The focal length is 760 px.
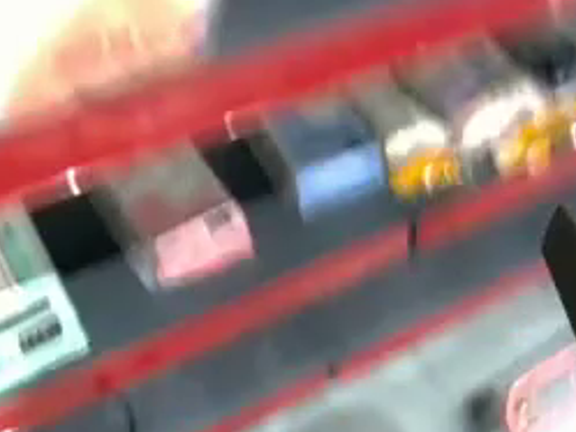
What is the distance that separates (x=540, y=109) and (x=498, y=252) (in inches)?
19.36

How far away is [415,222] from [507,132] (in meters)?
0.168

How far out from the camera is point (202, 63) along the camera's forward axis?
0.404 m

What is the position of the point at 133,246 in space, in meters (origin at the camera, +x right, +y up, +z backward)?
(-0.160, -0.031, -0.773)

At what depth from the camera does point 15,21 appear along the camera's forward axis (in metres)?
0.300

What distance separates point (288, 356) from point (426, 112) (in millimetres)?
452

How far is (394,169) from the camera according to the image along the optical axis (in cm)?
91.6

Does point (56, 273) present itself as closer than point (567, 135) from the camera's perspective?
Yes

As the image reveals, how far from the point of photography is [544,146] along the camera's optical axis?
0.997 meters

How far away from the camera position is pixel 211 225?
787mm

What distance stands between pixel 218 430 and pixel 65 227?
1.521 feet

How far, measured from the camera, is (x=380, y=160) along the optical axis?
0.899 metres

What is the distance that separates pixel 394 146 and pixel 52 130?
23.38 inches

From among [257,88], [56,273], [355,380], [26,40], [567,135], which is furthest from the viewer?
[355,380]

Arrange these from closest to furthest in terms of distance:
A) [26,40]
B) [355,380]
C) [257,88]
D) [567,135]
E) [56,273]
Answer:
[26,40]
[257,88]
[56,273]
[567,135]
[355,380]

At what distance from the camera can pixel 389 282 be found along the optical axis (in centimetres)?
130.3

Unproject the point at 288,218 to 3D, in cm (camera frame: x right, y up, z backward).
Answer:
(-0.2, -0.4, -86.0)

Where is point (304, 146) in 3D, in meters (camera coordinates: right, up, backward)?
(0.016, 0.076, -0.865)

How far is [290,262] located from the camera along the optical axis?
32.79 inches

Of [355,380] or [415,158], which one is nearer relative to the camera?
[415,158]

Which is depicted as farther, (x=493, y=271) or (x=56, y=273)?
(x=493, y=271)

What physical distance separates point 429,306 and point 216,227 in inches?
24.67

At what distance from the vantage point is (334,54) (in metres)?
0.446
